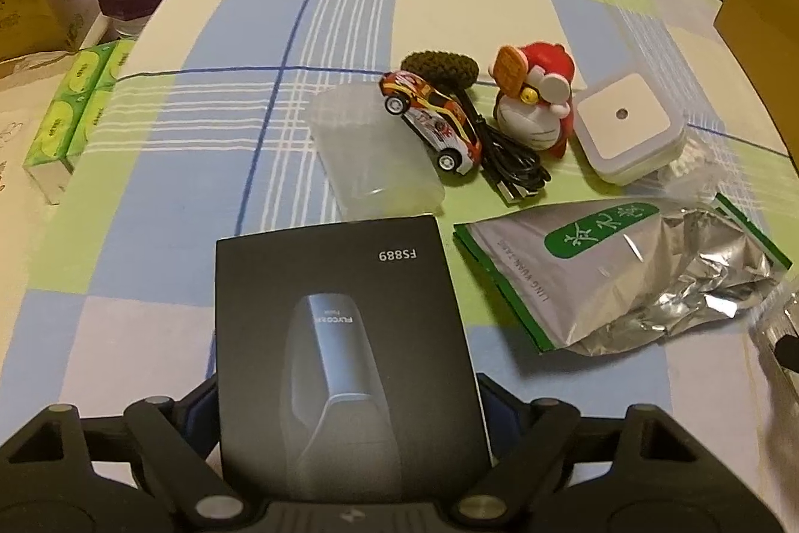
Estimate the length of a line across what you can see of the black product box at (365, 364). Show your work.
Physical size ≈ 7.4 cm
Opposite edges: (219, 376), (469, 356)
Size in the image = √((469 - 219)² + (376 - 356)²) = 251 px
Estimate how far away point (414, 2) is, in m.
0.319
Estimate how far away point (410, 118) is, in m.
0.211
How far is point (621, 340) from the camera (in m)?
0.167
